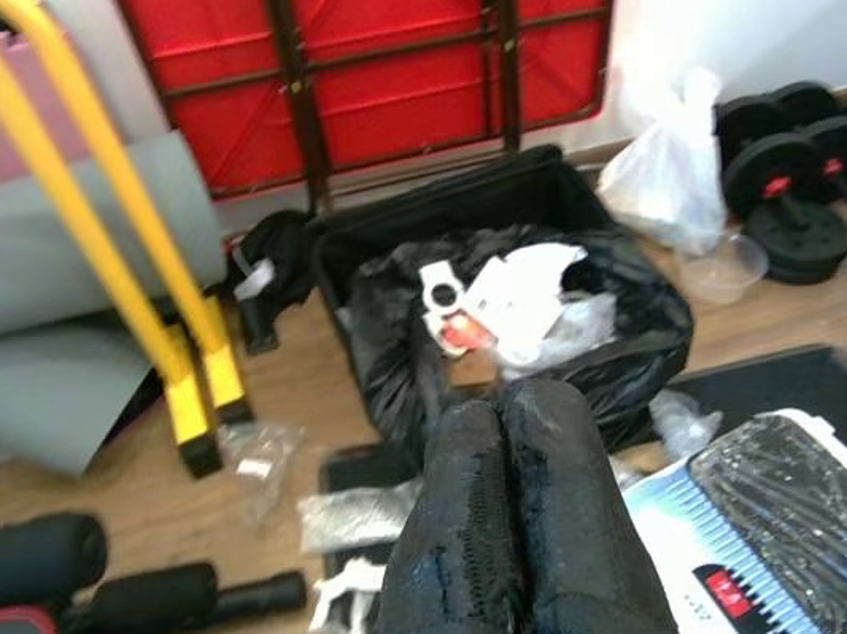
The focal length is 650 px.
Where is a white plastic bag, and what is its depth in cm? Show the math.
Pixel: (660, 188)
Opposite edges: (656, 86), (664, 242)
Apparent size = sqrt((664 - 656)^2 + (242 - 86)^2) = 156 px
True size: about 32.3 cm
Distance from the camera = focal length * true size / apparent size = 650 * 32.3 / 156 = 134.6 cm
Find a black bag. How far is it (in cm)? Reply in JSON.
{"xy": [388, 355], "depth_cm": 92.8}
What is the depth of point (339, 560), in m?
0.955
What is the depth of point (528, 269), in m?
1.029
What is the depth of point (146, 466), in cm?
110.3
